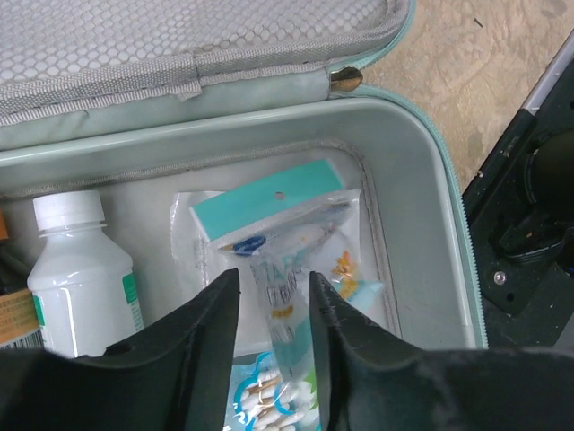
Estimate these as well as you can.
For this image, determine the depth of the point at (28, 414). [millimetres] Tell me briefly.
Answer: Maybe 33 millimeters.
please estimate depth for the point at (195, 129)
[millimetres] Tell me briefly.
Answer: It's 135 millimeters away.
What is the Euclidean distance between the point at (473, 58) and the point at (256, 240), in millimetres? Tell me briefly.
Answer: Straight line: 206 millimeters.
how far is it the point at (233, 295) to the point at (195, 129)
[millimetres] Tell me briefly.
Answer: That's roughly 65 millimeters.
Tell me the distance between the camera and the point at (233, 295). [millimetres] Tell me briefly.
Answer: Its depth is about 129 millimeters.
Let me know the depth of the point at (256, 240). [millimetres] Tell me briefly.
Answer: Depth: 177 millimeters.
